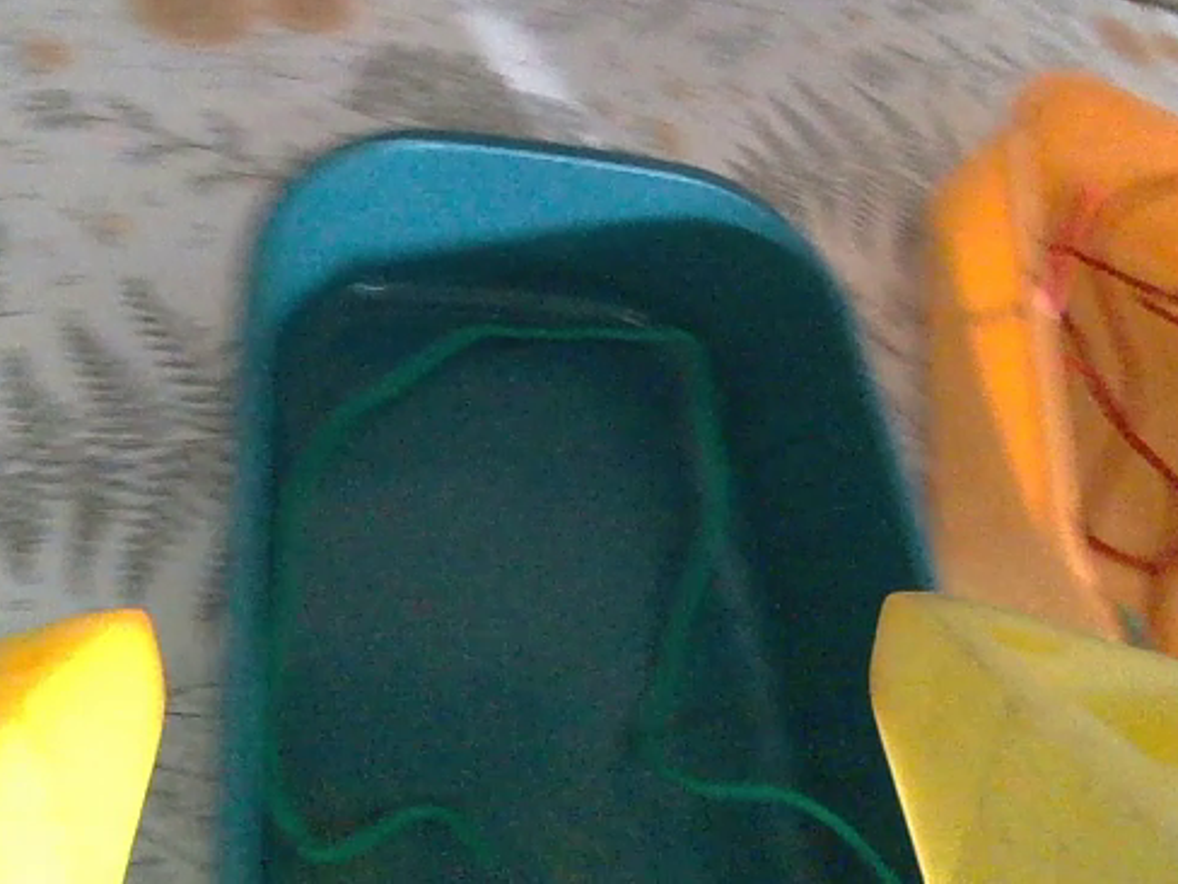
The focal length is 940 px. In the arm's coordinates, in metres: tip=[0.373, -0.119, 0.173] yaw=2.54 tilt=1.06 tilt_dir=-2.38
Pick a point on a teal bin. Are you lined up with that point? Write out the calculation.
Teal bin: at (476, 691)
Spot straight below the gripper: (297, 797)
Error right in the picture ~ 0.042 m
Error up in the picture ~ 0.025 m
Picture right, in the arm's axes = (cos(yaw), sin(yaw)) = (cos(2.54), sin(2.54)) = (-0.824, 0.566)
Picture up, in the arm's axes = (-sin(yaw), cos(yaw)) = (-0.566, -0.824)
Move = error right * picture right + error up * picture up = 0.042 * (-0.824, 0.566) + 0.025 * (-0.566, -0.824) = (-0.049, 0.003) m
New position = tip + move = (0.373, -0.119) + (-0.049, 0.003) = (0.324, -0.116) m
Distance to move = sqrt((-0.049)**2 + 0.003**2) = 0.049 m
Lined up (within 0.02 m)? 0.049 >= 0.02, so no
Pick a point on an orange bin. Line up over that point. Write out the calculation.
Orange bin: at (1099, 233)
Spot straight below the gripper: (297, 797)
Error right in the picture ~ 0.316 m
Error up in the picture ~ 0.220 m
Picture right, in the arm's axes = (cos(yaw), sin(yaw)) = (cos(2.54), sin(2.54)) = (-0.824, 0.566)
Picture up, in the arm's axes = (-sin(yaw), cos(yaw)) = (-0.566, -0.824)
Move = error right * picture right + error up * picture up = 0.316 * (-0.824, 0.566) + 0.220 * (-0.566, -0.824) = (-0.385, -0.002) m
New position = tip + move = (0.373, -0.119) + (-0.385, -0.002) = (-0.012, -0.121) m
Distance to move = sqrt((-0.385)**2 + (-0.002)**2) = 0.385 m
Already lined up (within 0.02 m)? 0.385 >= 0.02, so no
